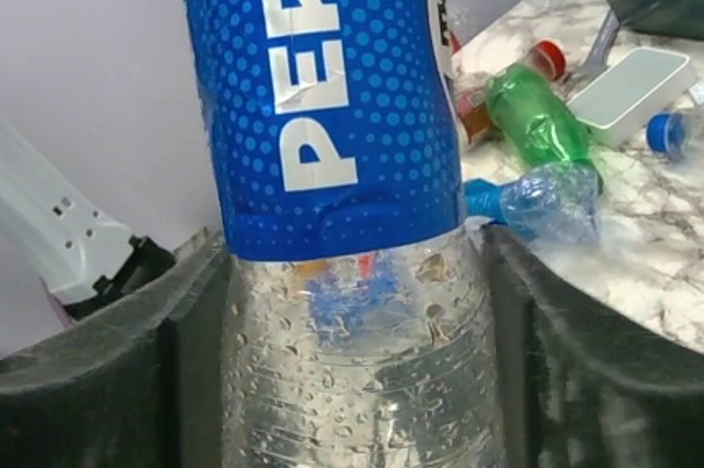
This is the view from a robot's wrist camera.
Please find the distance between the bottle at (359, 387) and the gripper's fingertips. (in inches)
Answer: 1.8 inches
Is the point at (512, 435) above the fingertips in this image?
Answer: no
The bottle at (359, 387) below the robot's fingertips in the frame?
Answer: yes
